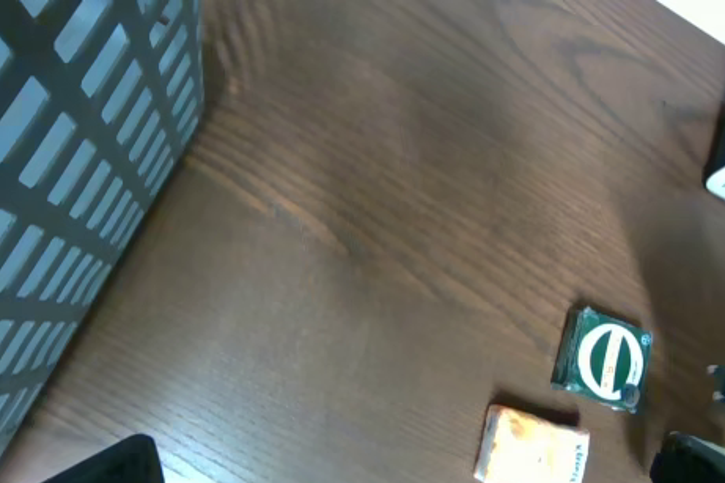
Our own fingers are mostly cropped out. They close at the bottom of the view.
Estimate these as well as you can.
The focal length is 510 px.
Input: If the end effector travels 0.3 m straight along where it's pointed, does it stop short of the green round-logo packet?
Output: No.
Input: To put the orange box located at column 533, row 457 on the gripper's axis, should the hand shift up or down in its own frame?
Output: Down.
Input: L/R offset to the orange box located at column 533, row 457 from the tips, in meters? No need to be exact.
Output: Right: 0.09 m.
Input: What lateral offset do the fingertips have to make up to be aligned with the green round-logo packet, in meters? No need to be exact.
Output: Right: 0.15 m.
